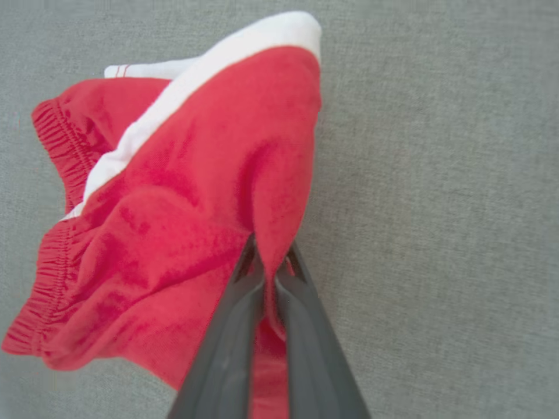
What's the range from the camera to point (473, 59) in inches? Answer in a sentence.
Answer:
That's 5.3 in.
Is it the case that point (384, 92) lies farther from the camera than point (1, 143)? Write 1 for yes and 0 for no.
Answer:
0
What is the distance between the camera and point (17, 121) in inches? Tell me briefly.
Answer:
Approximately 7.7 in.
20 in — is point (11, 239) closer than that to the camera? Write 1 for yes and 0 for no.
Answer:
1
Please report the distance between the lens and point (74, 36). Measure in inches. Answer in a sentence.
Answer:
I'd say 7.6 in.
